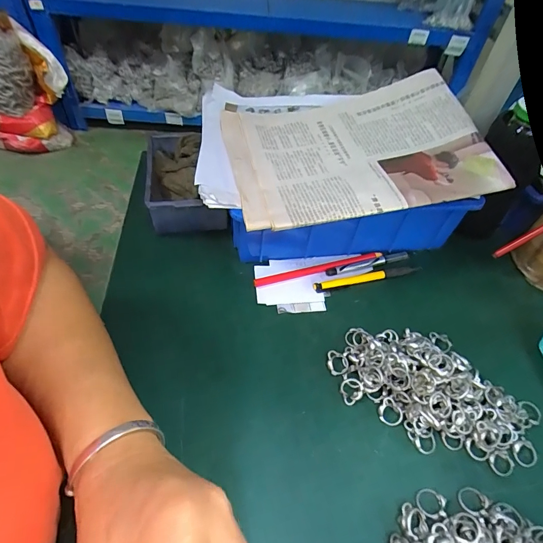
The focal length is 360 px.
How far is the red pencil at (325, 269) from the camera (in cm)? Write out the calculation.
Edge pixels: (253, 283), (381, 254)
True size across the line of sight ~ 15.6 cm
Size in pixels = sqrt((381 - 253)**2 + (283 - 254)**2) = 131 px
Distance from the camera = focal length * true size / size in pixels = 360 * 15.6 / 131 = 42.9 cm
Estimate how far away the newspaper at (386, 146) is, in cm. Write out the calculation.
Edge pixels: (233, 180), (478, 130)
True size across the line of sight ~ 28.0 cm
Size in pixels = sqrt((478 - 233)**2 + (180 - 130)**2) = 250 px
Distance from the camera = focal length * true size / size in pixels = 360 * 28.0 / 250 = 40.3 cm
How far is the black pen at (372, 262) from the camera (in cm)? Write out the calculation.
Edge pixels: (327, 276), (408, 254)
True size across the line of sight ~ 10.2 cm
Size in pixels = sqrt((408 - 327)**2 + (276 - 254)**2) = 84 px
Distance from the camera = focal length * true size / size in pixels = 360 * 10.2 / 84 = 43.7 cm
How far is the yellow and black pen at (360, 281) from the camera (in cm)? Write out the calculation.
Edge pixels: (314, 288), (419, 267)
True size across the line of sight ~ 12.6 cm
Size in pixels = sqrt((419 - 314)**2 + (288 - 267)**2) = 107 px
Distance from the camera = focal length * true size / size in pixels = 360 * 12.6 / 107 = 42.4 cm
